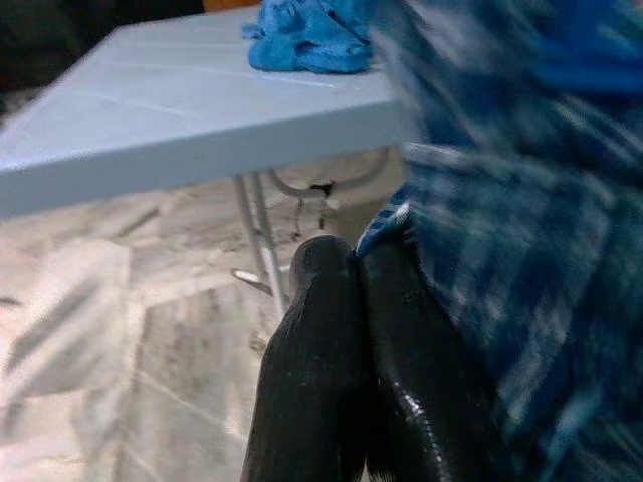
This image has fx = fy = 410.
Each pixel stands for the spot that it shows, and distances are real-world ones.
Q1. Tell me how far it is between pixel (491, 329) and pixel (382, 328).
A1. 18 millimeters

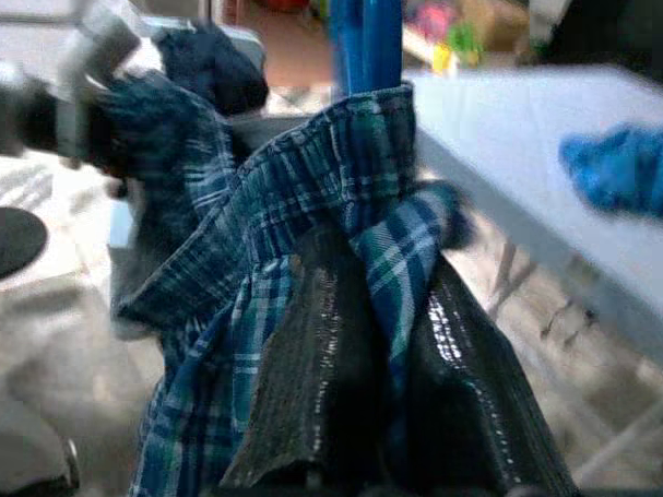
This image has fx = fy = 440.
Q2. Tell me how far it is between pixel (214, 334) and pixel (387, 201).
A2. 61 millimeters

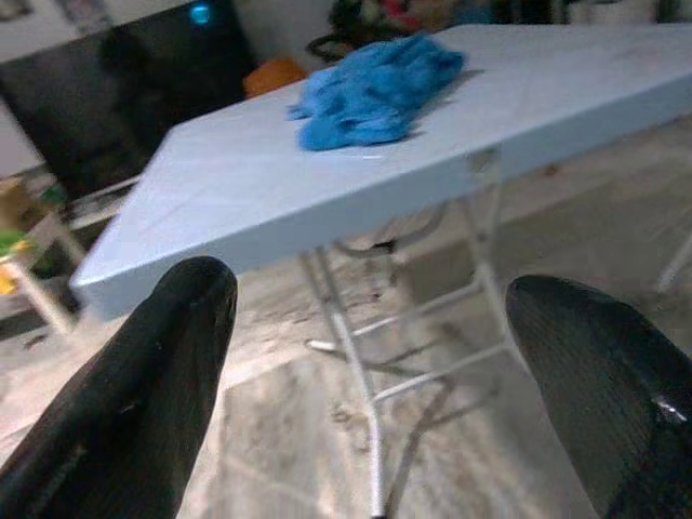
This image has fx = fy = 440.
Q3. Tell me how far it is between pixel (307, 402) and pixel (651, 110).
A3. 986 millimeters

